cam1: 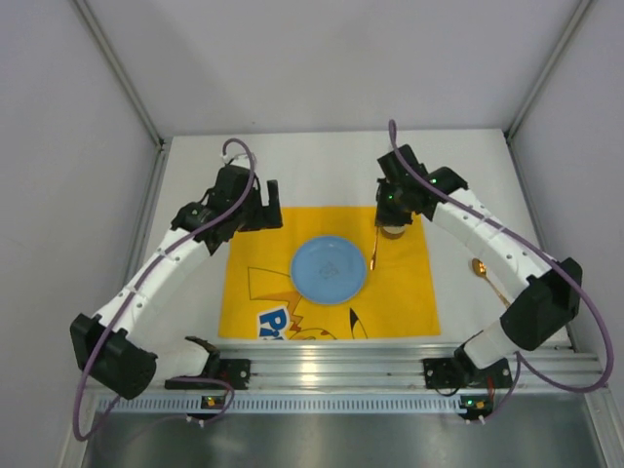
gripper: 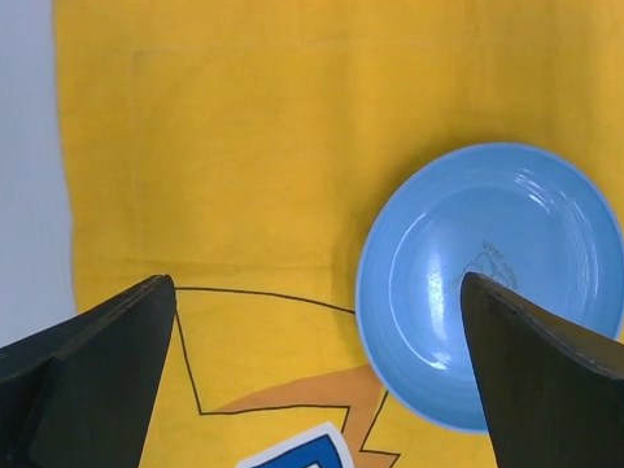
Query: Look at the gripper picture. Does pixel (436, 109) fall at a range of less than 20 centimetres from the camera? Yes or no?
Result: No
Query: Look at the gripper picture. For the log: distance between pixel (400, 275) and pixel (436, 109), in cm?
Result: Approximately 11.7 centimetres
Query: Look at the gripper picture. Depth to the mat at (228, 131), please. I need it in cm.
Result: Approximately 32.8 centimetres
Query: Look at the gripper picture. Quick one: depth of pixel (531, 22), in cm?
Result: Approximately 35.1 centimetres
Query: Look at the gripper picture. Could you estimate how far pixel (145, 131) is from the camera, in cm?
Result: Approximately 32.0 centimetres
